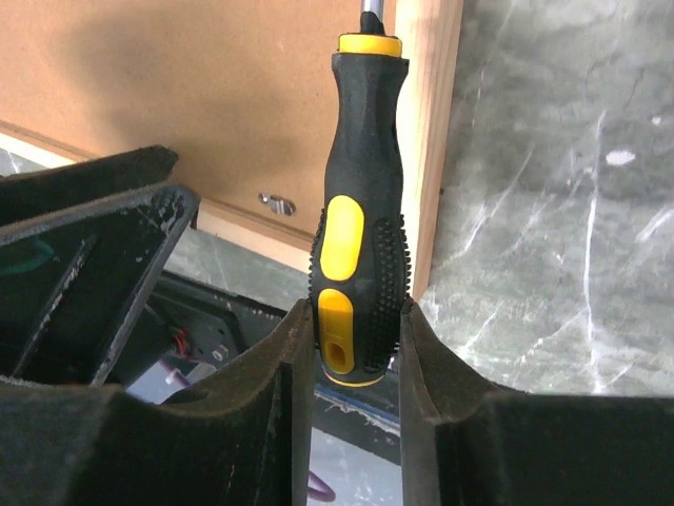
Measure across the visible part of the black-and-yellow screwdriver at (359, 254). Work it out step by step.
Physical size ≈ 9.9 cm
Edges: (359, 33), (359, 386)
Size in the image = 386 - 33 = 353 px
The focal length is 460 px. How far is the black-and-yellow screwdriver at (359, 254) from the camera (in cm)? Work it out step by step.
Depth = focal length * physical size / size in the image = 460 * 9.9 / 353 = 12.9 cm
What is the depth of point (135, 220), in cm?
15.9
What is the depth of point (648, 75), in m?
0.134
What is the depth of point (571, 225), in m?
0.172
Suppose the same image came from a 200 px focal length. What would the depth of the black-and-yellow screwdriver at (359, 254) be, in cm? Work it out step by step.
Depth = focal length * physical size / size in the image = 200 * 9.9 / 353 = 5.6 cm
